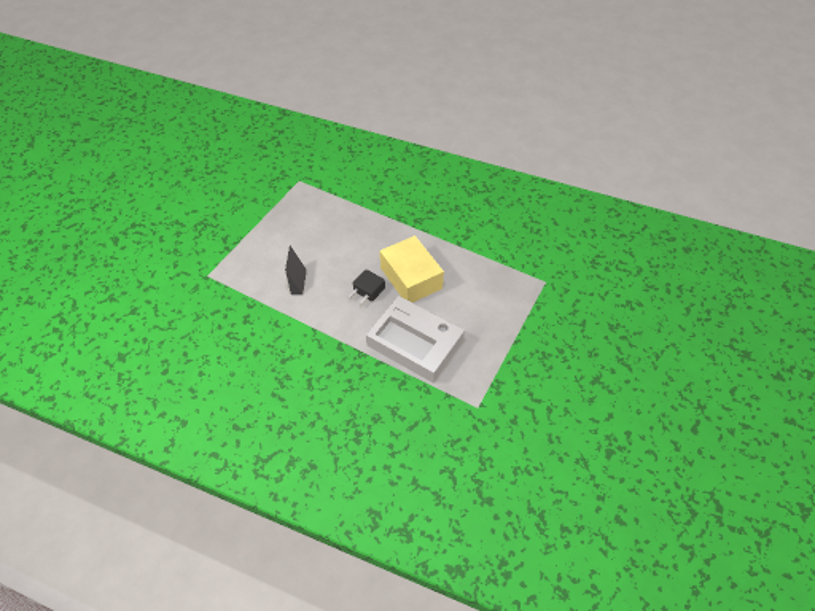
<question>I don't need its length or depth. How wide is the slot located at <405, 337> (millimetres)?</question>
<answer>36mm</answer>
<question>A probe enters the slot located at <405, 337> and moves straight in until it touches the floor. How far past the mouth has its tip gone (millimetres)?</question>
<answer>14mm</answer>
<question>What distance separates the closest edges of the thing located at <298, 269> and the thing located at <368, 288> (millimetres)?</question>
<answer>67mm</answer>
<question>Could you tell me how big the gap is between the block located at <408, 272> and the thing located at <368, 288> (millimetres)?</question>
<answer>12mm</answer>
